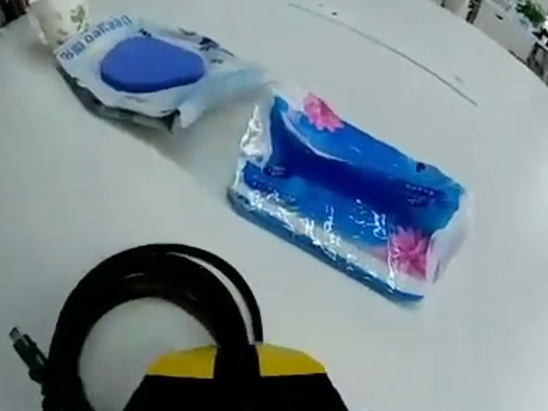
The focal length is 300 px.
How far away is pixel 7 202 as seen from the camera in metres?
0.14

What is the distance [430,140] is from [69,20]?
1.211 ft

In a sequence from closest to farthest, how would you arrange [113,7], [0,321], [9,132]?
1. [0,321]
2. [9,132]
3. [113,7]

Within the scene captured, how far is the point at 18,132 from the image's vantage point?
0.568ft

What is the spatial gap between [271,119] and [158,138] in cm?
7.8

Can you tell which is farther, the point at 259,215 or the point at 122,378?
the point at 259,215

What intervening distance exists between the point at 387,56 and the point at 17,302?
16.30 inches

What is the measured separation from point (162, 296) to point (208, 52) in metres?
0.21

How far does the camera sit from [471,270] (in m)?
0.17

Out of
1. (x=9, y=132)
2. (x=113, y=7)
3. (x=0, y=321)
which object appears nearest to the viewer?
(x=0, y=321)

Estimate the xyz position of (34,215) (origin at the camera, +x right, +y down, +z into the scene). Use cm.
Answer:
(-14.7, 0.5, 14.0)

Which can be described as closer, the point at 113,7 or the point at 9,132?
the point at 9,132

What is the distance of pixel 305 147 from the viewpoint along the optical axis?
0.17 metres

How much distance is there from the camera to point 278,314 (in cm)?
13.8

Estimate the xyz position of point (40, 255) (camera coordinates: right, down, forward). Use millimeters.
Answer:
(-131, 29, 128)

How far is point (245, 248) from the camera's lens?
15.4 cm

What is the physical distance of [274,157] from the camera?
0.17 meters

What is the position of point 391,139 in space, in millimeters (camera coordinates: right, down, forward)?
(94, -52, 220)

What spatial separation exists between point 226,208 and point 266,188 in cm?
2.5

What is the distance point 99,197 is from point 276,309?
0.12 metres

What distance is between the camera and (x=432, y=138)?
23.4cm

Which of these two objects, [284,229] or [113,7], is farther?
[113,7]

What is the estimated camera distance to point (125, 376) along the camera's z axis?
10.8cm
